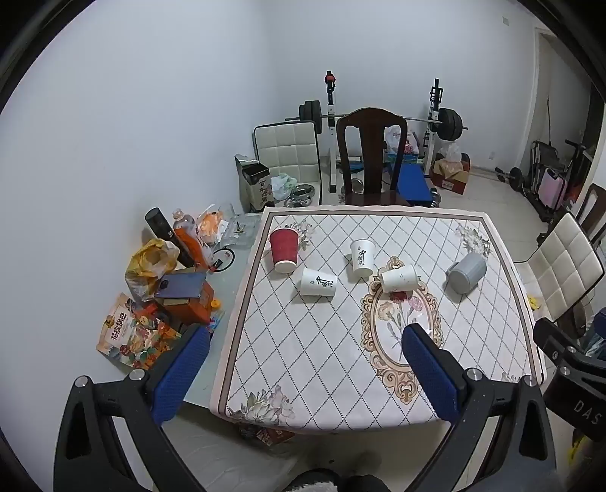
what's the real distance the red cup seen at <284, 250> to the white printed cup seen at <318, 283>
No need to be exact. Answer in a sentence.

The actual distance between the red cup seen at <284, 250> and the white printed cup seen at <318, 283> is close to 6in.

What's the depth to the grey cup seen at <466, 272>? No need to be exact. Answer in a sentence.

The depth of the grey cup seen at <466, 272> is 20in.

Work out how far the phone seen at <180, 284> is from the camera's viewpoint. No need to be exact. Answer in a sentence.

The phone seen at <180, 284> is at a depth of 21in.

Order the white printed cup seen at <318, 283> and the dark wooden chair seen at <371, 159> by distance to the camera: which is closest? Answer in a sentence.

Looking at the white printed cup seen at <318, 283> and the dark wooden chair seen at <371, 159>, the camera sits closer to the white printed cup.

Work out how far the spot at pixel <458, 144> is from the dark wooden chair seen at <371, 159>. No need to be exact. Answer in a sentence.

The vector from the spot at pixel <458, 144> to the dark wooden chair seen at <371, 159> has a length of 69in.

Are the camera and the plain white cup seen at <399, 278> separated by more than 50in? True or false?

False.

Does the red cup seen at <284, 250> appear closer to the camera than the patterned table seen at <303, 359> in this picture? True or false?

False.

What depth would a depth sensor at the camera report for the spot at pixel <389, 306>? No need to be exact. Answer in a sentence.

Seen from the camera, the spot at pixel <389, 306> lies at a depth of 22in.

